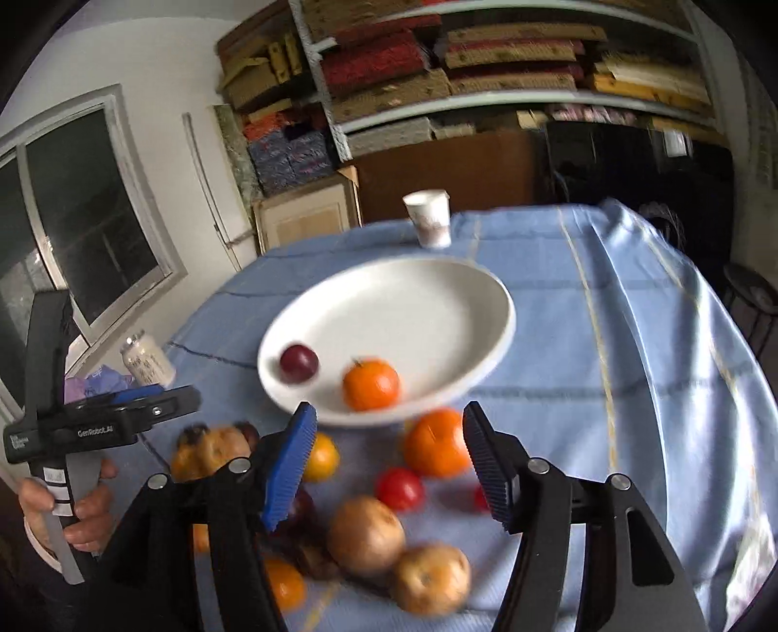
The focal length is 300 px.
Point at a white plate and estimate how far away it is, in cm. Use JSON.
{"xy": [399, 311], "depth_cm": 34.6}
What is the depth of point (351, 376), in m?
0.217
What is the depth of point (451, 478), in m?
0.181
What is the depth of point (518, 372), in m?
0.237
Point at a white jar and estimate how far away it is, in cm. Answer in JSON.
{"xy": [149, 362], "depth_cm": 32.3}
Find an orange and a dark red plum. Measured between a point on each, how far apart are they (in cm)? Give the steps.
Orange: pixel (371, 384), depth ≈ 21.1 cm
Dark red plum: pixel (299, 363), depth ≈ 26.2 cm
Difference in the image plane ≈ 6.9 cm
Depth difference = 26.2 − 21.1 = 5.1 cm
Distance = √(difference in the image plane² + depth difference²) = √(6.9² + 5.1²) = 8.6 cm
